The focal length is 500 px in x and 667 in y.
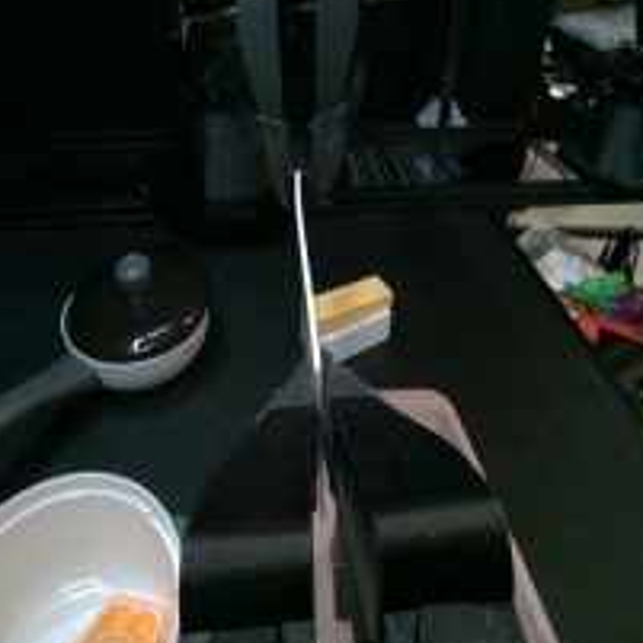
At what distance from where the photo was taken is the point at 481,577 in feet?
0.240

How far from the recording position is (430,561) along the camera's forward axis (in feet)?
0.239

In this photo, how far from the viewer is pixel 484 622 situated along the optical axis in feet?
0.239

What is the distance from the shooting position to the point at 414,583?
7.3 cm

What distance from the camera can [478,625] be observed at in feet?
0.238

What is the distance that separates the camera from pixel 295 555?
2.83 inches
